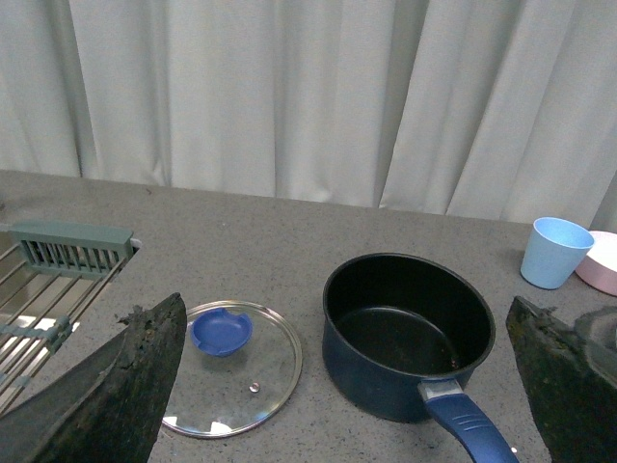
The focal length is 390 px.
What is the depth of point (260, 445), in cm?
34.3
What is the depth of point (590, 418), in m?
0.073
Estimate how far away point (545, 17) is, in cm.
51.8
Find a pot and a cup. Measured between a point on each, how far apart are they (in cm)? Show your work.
Pot: at (410, 328), depth ≈ 46.1 cm
Cup: at (560, 243), depth ≈ 50.7 cm
Difference across the image ≈ 23.6 cm
Depth difference = 50.7 - 46.1 = 4.6 cm
Straight-line distance = sqrt(difference across the image^2 + depth difference^2) = sqrt(23.6^2 + 4.6^2) = 24.0 cm
